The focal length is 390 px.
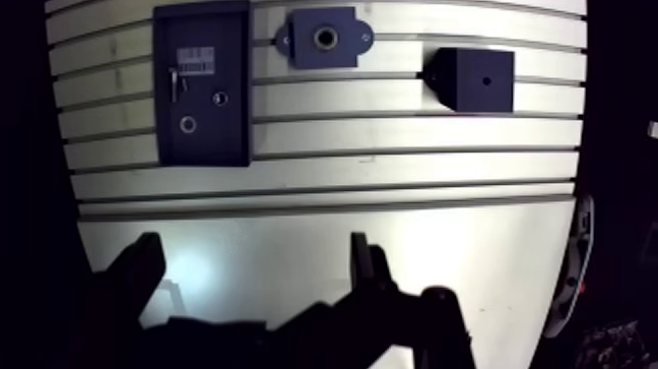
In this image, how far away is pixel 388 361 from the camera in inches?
24.52

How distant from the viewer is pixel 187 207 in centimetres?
53.7

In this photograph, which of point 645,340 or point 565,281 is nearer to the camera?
point 565,281

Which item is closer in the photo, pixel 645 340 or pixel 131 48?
pixel 131 48

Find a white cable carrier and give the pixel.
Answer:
(574,261)

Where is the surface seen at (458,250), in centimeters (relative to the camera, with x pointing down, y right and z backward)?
(9.7, 19.2, -54.9)

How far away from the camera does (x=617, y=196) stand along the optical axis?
5.017 ft

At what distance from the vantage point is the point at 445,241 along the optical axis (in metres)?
0.54

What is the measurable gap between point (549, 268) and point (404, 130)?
34.7 cm

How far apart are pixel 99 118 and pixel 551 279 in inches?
30.00

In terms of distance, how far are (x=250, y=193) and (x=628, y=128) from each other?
1773 mm

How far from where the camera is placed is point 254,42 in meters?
0.46

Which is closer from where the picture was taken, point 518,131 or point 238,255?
point 518,131

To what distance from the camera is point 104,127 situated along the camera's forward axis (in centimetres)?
49.3

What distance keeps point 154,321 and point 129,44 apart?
452mm

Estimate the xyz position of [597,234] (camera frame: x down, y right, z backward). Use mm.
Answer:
(236, 1340, -1591)

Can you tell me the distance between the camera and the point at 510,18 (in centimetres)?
44.7

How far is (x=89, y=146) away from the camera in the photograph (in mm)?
502
